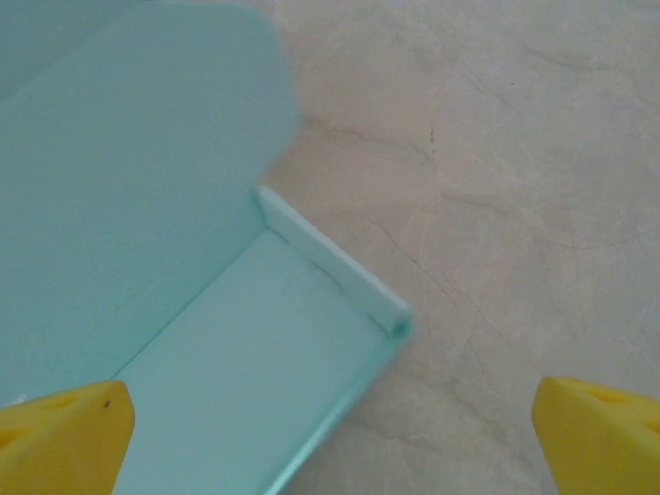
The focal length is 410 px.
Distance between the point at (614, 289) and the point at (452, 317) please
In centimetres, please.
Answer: roughly 9.3 centimetres
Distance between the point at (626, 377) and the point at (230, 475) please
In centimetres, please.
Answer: roughly 20.8 centimetres
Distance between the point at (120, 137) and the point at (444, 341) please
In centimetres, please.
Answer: roughly 18.1 centimetres
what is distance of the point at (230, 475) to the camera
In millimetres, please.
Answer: Its depth is about 200 millimetres.
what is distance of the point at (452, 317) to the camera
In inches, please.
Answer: It's 8.8 inches away.
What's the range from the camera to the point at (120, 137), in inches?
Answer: Somewhere near 5.5 inches.
